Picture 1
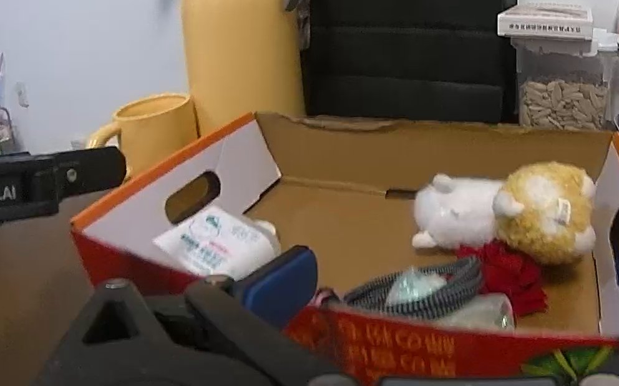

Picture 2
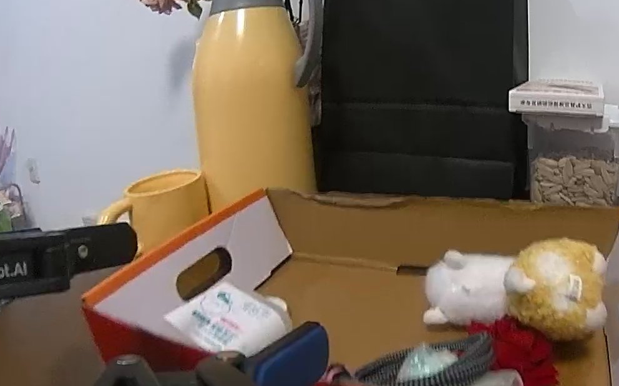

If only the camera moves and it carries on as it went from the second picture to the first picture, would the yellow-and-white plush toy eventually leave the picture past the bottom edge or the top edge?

The top edge.

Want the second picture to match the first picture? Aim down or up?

Down.

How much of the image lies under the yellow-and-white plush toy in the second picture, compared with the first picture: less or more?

Less.

